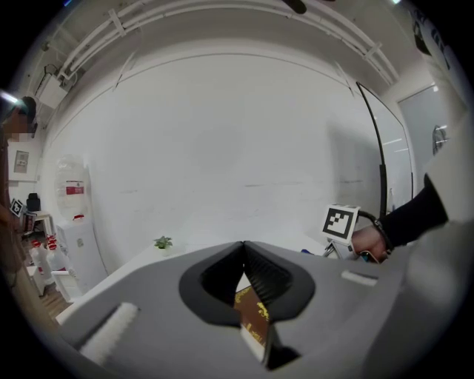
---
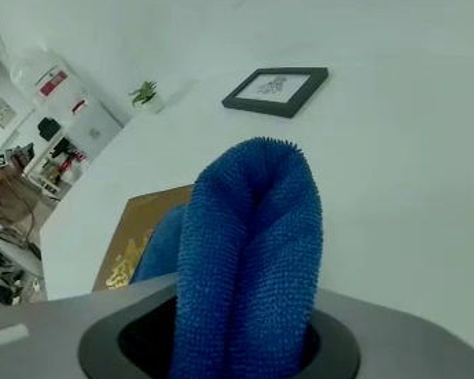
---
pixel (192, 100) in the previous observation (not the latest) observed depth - 21.5 in
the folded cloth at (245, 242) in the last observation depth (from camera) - 2.8 in
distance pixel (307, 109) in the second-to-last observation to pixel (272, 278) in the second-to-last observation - 36.4 in
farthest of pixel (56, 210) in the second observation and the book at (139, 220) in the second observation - Pixel (56, 210) in the second observation
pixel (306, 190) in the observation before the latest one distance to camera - 23.3 in
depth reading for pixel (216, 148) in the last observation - 11.7 in
